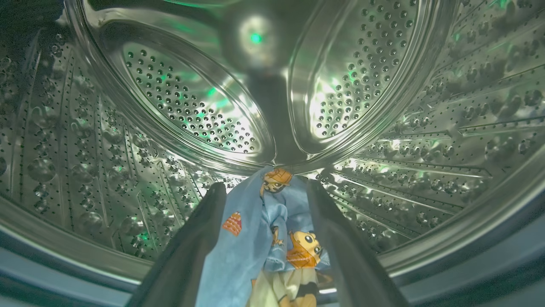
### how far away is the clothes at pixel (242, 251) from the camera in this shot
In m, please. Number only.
0.177

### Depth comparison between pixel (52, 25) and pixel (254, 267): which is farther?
pixel (52, 25)

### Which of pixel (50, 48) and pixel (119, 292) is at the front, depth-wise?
pixel (119, 292)

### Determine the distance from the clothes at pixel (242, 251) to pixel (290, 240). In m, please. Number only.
0.048

